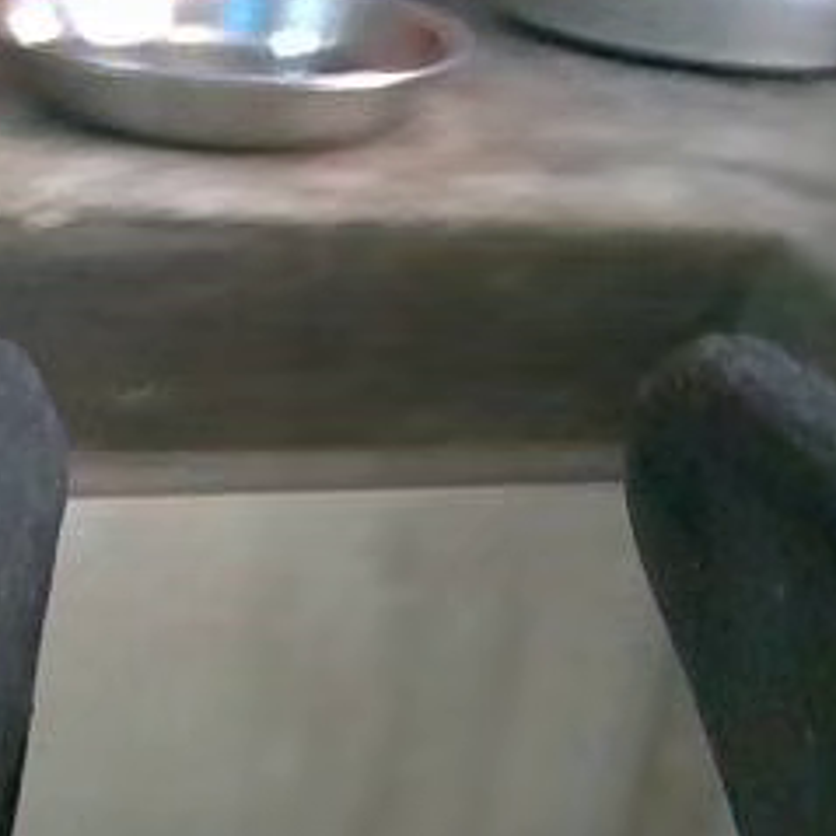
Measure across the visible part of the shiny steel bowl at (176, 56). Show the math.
Real size: about 15.7 cm
Opposite edges: (14, 51), (447, 66)
Apparent size = sqrt((447 - 14)^2 + (66 - 51)^2) = 433 px
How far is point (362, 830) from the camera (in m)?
0.521
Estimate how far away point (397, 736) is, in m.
0.504
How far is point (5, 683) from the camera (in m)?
0.073
